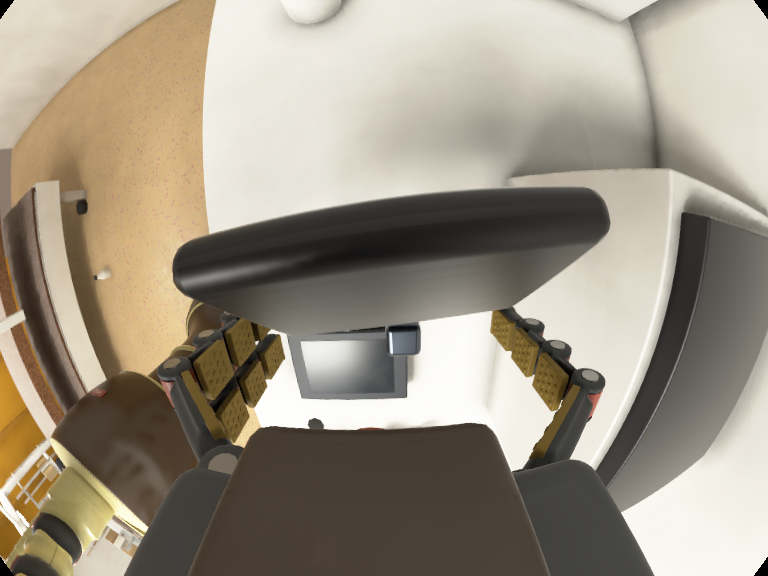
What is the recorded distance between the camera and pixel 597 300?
0.490 ft

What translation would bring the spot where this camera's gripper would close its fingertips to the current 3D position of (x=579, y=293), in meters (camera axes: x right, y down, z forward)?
(0.141, -0.018, 0.003)

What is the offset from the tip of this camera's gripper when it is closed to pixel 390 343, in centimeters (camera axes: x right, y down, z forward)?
(0.4, 1.2, 0.4)

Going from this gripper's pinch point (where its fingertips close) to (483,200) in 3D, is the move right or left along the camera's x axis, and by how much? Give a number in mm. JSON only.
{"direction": "right", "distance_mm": 22}

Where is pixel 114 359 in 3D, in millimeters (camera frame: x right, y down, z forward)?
(-2053, 545, 1403)

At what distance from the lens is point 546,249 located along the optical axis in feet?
0.209

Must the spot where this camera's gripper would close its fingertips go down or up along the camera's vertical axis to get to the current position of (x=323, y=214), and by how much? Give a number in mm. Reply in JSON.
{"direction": "up", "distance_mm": 39}

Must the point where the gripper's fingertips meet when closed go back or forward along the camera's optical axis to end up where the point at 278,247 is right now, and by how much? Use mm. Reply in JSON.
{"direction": "back", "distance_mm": 106}

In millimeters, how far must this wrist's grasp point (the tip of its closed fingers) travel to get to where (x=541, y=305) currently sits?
155

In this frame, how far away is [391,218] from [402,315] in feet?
0.217

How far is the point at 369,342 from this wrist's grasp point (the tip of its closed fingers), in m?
0.153

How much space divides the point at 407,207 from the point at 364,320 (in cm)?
7.0

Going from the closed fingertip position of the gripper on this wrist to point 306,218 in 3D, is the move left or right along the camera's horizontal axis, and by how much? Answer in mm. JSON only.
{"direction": "left", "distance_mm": 18}

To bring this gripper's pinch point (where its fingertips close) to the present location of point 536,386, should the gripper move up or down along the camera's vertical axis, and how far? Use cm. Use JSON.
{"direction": "down", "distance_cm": 2.2}

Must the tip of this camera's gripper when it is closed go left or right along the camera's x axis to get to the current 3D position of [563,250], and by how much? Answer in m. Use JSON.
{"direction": "right", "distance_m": 0.048}

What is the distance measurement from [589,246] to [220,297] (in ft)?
0.344

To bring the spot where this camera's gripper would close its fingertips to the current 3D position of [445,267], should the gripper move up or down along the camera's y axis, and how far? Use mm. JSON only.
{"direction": "up", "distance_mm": 27}

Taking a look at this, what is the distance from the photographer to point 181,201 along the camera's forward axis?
1086 millimetres

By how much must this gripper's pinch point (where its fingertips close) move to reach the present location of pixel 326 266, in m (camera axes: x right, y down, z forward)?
(-0.013, -0.027, -0.105)

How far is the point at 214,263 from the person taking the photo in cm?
6.2
